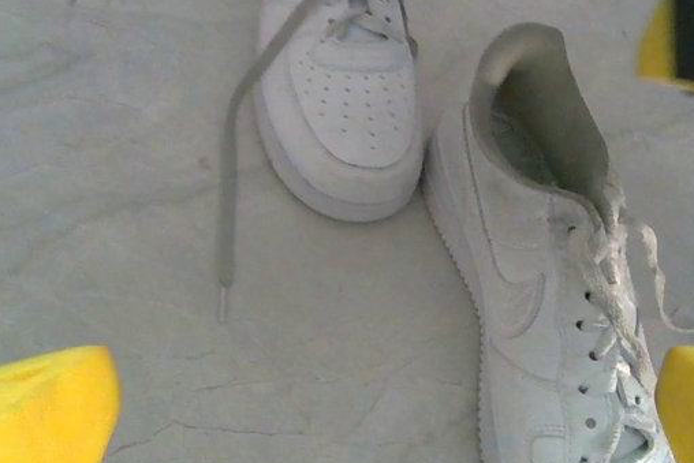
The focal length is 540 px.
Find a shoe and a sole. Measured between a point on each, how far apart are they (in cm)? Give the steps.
Shoe: pixel (332, 79), depth ≈ 29.3 cm
Sole: pixel (436, 189), depth ≈ 31.3 cm
Offset across the image ≈ 8.4 cm
Depth offset = 31.3 - 29.3 = 2.0 cm
Straight-line distance = √(offset across the image² + depth offset²) = √(8.4² + 2.0²) = 8.6 cm
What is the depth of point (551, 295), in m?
0.229
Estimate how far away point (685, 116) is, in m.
0.419
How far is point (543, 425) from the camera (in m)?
0.223
